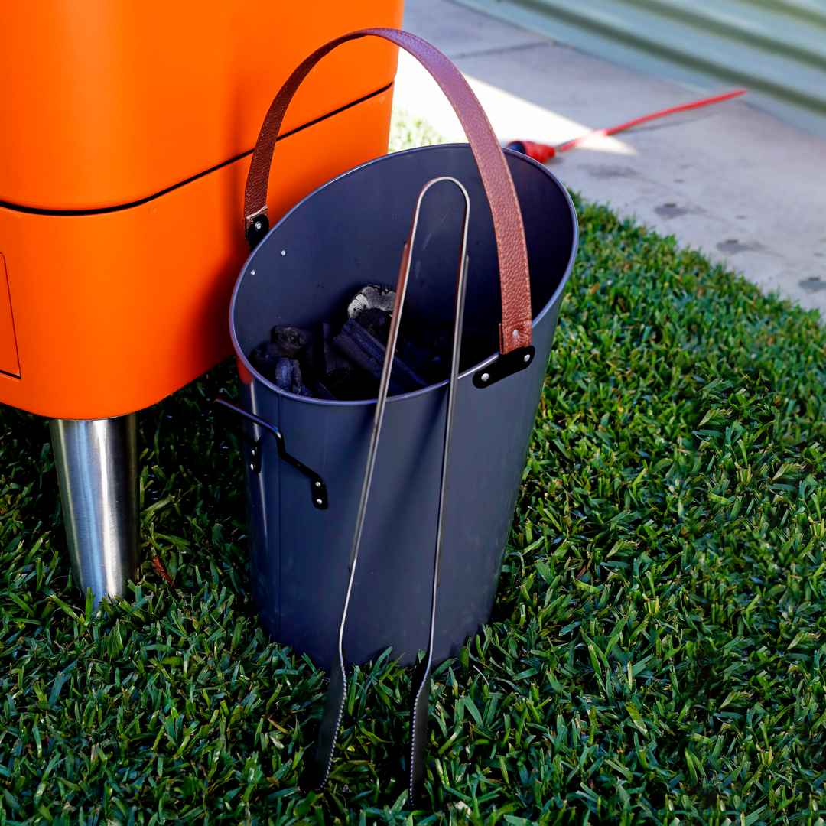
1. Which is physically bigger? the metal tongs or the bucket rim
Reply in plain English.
The metal tongs is bigger.
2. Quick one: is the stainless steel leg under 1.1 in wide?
No.
